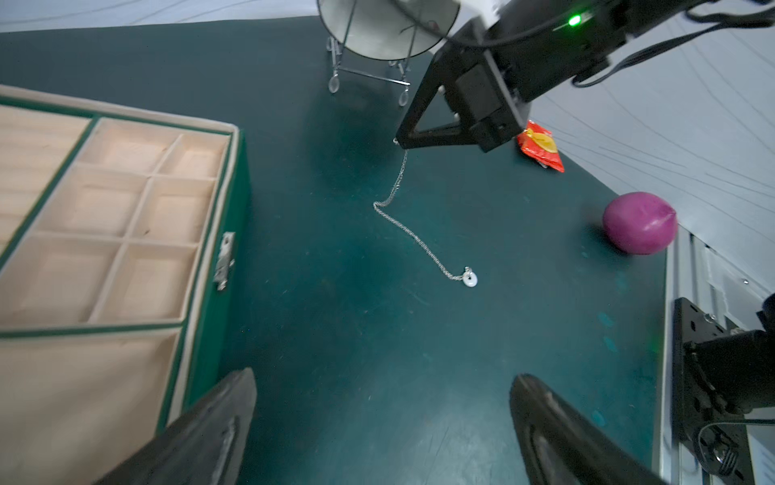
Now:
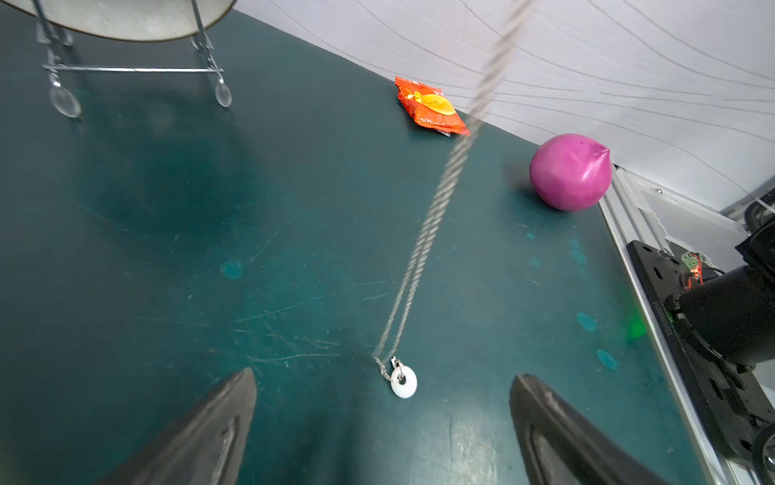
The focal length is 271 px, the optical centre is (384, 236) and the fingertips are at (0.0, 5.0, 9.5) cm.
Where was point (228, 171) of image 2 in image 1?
[381, 141]
